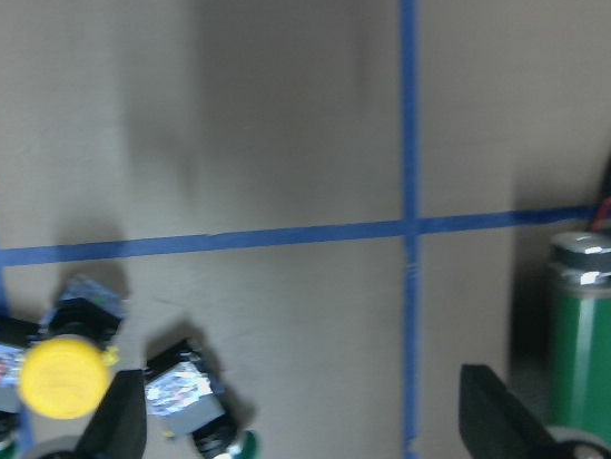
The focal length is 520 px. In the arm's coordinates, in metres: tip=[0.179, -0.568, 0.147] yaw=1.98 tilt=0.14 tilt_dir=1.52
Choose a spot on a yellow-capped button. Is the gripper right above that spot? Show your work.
Yellow-capped button: pixel (62, 386)
Going straight down, the gripper lands at: (249, 249)
Gap right in the image: about -0.091 m
Gap up in the image: about -0.036 m
Image right, in the arm's axes = (cos(yaw), sin(yaw)) = (cos(1.98), sin(1.98)) = (-0.398, 0.917)
Image up, in the arm's axes = (-sin(yaw), cos(yaw)) = (-0.917, -0.398)
Move = gap right * image right + gap up * image up = -0.091 * (-0.398, 0.917) + (-0.036) * (-0.917, -0.398) = (0.069, -0.069) m
Goal = tip + move = (0.179, -0.568) + (0.069, -0.069) = (0.248, -0.637) m
Distance to move = sqrt(0.069^2 + (-0.069)^2) = 0.098 m
Lined up (within 0.02 m)? 0.098 >= 0.02, so no
